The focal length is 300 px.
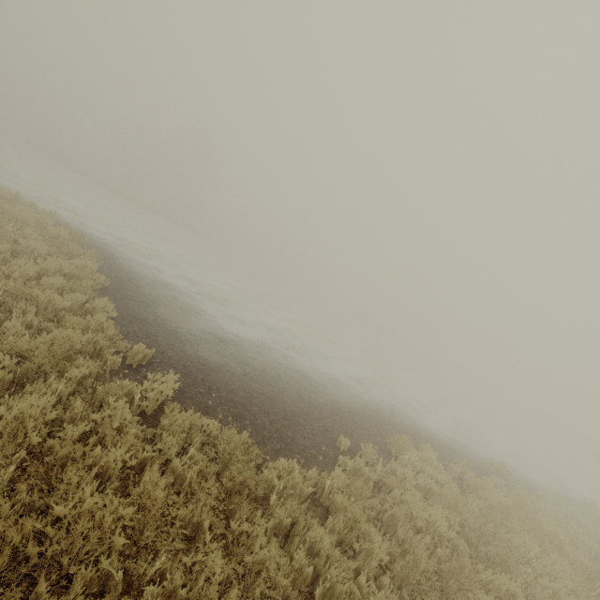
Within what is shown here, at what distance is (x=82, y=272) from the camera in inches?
319

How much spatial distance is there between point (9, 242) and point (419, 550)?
1124cm

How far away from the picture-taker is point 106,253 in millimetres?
12711

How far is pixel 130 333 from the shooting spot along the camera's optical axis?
7.38 m

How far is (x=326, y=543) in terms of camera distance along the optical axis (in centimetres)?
394

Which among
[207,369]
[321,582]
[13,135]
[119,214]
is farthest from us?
[13,135]

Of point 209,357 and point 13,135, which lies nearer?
point 209,357

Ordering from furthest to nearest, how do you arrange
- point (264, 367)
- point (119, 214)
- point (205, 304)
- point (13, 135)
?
1. point (13, 135)
2. point (119, 214)
3. point (205, 304)
4. point (264, 367)

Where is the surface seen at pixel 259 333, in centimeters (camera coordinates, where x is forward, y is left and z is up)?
(1348, 183, -150)

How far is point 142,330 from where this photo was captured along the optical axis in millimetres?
7836

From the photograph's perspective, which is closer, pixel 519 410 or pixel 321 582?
pixel 321 582

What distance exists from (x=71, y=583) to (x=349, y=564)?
3.09m

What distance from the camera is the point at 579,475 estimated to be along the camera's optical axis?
21.7m

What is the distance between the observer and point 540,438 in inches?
1209

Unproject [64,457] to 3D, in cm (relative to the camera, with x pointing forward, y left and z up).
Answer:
(330, 259, -173)

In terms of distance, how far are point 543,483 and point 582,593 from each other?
1069 cm

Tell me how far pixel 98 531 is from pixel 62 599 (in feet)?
1.60

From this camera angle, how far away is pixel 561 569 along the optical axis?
6.25m

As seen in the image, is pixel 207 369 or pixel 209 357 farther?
pixel 209 357
